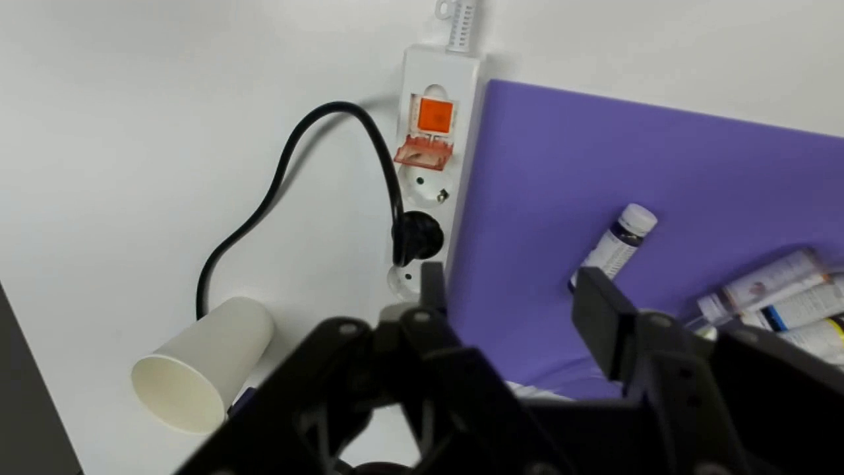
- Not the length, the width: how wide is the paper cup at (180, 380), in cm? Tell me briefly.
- The paper cup at (180, 380) measures 7 cm across.
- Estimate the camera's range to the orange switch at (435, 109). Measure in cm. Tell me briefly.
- Along the camera's viewing axis, the orange switch at (435, 109) is 31 cm out.
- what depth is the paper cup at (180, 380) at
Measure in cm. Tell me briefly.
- From the viewpoint of this photo, the paper cup at (180, 380) is 42 cm away.
